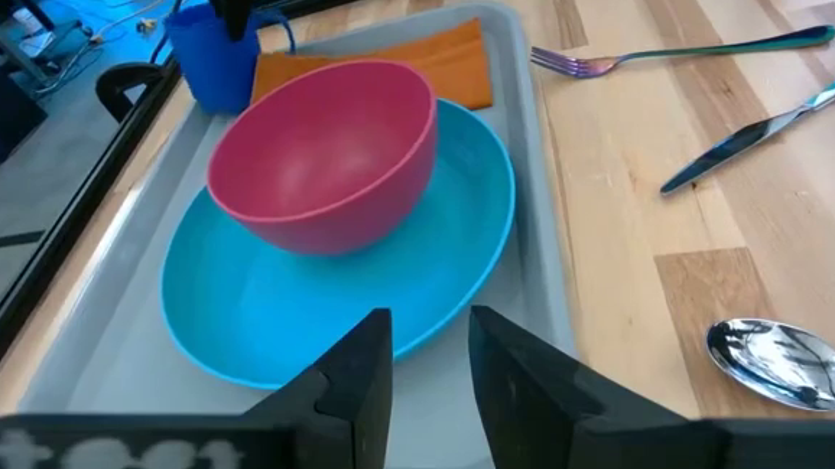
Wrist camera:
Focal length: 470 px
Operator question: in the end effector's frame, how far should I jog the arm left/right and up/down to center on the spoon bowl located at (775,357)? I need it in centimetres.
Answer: Aligning the claw with the spoon bowl located at (775,357) in the end effector's frame takes 15.7 centimetres to the right and 5.9 centimetres down.
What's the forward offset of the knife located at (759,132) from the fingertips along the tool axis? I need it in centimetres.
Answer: Estimated 20.5 centimetres.
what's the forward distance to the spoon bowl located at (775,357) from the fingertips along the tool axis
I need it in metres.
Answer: Looks like 0.077 metres.
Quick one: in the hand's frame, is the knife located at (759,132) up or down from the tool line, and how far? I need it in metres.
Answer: The gripper's vertical error to the knife located at (759,132), expressed in its own frame, is 0.024 metres up.
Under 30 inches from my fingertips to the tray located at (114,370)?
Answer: yes
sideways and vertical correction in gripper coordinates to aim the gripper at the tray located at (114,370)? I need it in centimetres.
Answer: The alignment correction needed for the tray located at (114,370) in the tool frame is 21.1 centimetres to the left and 14.3 centimetres down.
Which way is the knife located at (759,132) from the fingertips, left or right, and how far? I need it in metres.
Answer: I'd say 0.221 metres to the right.
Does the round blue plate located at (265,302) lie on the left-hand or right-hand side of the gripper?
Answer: Going by the photo, left.
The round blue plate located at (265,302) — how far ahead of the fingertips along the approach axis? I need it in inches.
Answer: 7.7 inches or so.
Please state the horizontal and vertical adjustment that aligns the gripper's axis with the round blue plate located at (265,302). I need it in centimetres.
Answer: Move 9.9 centimetres to the left and 9.2 centimetres down.
